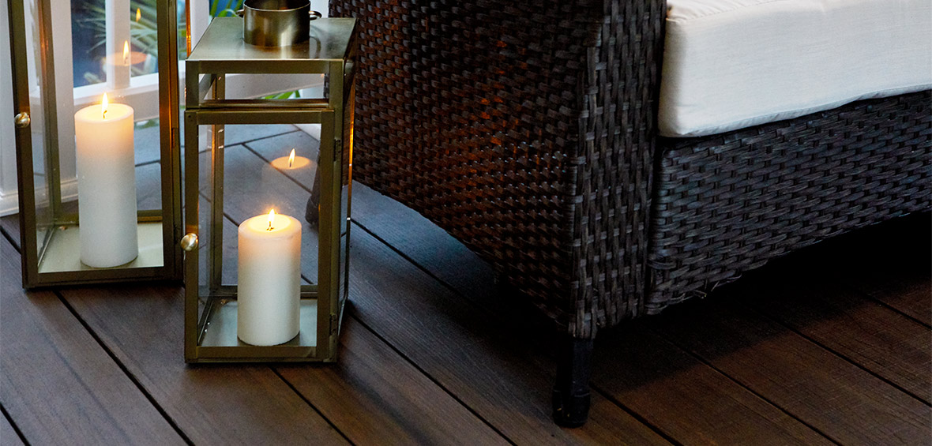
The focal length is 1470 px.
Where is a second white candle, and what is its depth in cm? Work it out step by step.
Position in the image: (268, 280)
Endpoints: (265, 345), (275, 214)
Span in the image = √((275 - 265)² + (345 - 214)²) = 131 px
Actual span ≈ 15.2 cm
Distance from the camera = focal length · actual span / span in the image = 1470 · 15.2 / 131 = 170.6 cm
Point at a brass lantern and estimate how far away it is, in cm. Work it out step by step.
Position in the image: (268, 197)
Endpoints: (259, 359), (273, 46)
Span in the image = √((273 - 259)² + (359 - 46)²) = 313 px
Actual span ≈ 35.6 cm
Distance from the camera = focal length · actual span / span in the image = 1470 · 35.6 / 313 = 167.2 cm
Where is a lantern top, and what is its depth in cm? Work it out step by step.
Position in the image: (239, 50)
Endpoints: (191, 52), (351, 39)
Span in the image = √((351 - 191)² + (52 - 39)²) = 161 px
Actual span ≈ 17.4 cm
Distance from the camera = focal length · actual span / span in the image = 1470 · 17.4 / 161 = 158.9 cm
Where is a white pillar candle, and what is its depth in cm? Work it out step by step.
Position in the image: (107, 185)
Endpoints: (104, 96), (108, 265)
Span in the image = √((108 - 104)² + (265 - 96)²) = 169 px
Actual span ≈ 21.1 cm
Distance from the camera = focal length · actual span / span in the image = 1470 · 21.1 / 169 = 183.5 cm
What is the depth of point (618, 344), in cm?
185.3
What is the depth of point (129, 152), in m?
1.83
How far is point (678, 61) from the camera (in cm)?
153.2
